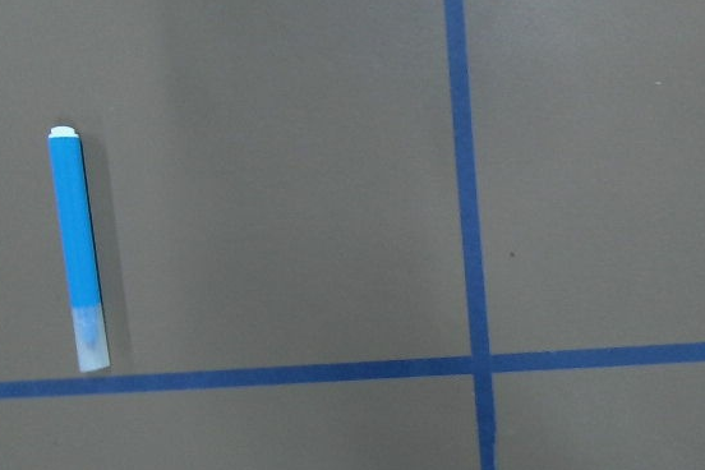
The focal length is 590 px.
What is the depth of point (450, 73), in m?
0.315
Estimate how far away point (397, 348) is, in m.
0.323
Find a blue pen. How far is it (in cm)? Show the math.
Position in the image: (64, 141)
Endpoints: (62, 127), (95, 369)
Apparent size = √((95 - 62)² + (369 - 127)²) = 244 px
Real size ≈ 13.7 cm
Depth = focal length · real size / apparent size = 590 · 13.7 / 244 = 33.1 cm
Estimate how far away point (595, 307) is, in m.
0.313
